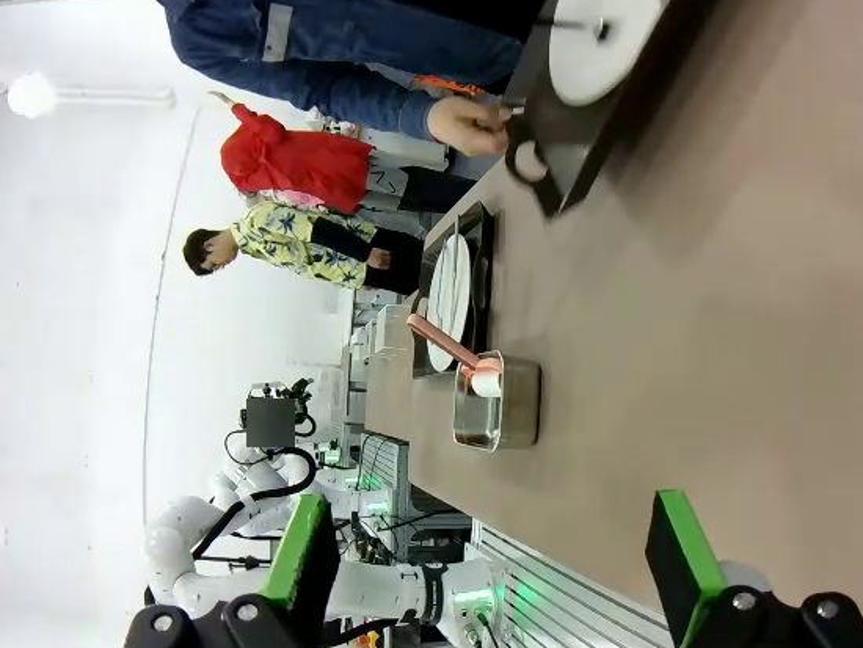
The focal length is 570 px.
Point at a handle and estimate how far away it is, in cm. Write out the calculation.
Location: (424, 328)
Edge pixels: (408, 316), (475, 365)
Size in pixels = sqrt((475 - 408)**2 + (365 - 316)**2) = 83 px
Actual size ~ 10.8 cm
Depth = focal length * actual size / size in pixels = 570 * 10.8 / 83 = 74.2 cm
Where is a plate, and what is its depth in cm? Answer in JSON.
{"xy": [451, 275], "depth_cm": 104.0}
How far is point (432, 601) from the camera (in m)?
1.073
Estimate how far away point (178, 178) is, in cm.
429.3
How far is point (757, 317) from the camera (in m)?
0.390
